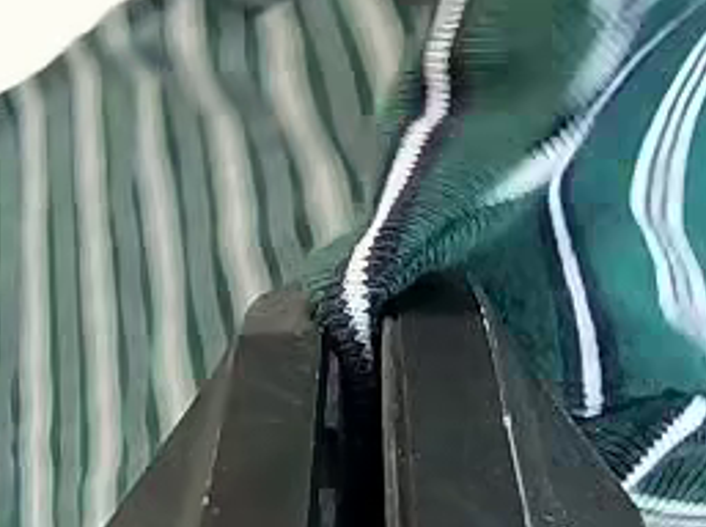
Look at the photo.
1. The spot at (322, 363) closer than 100 millimeters to the lens? Yes or no?
yes
2. I need to know if the spot at (429, 218) is closer than 160 millimeters to the camera. Yes or no?
yes
3. Which is more close to camera, the spot at (432, 144) or the spot at (168, 297)?
spot at (432, 144)
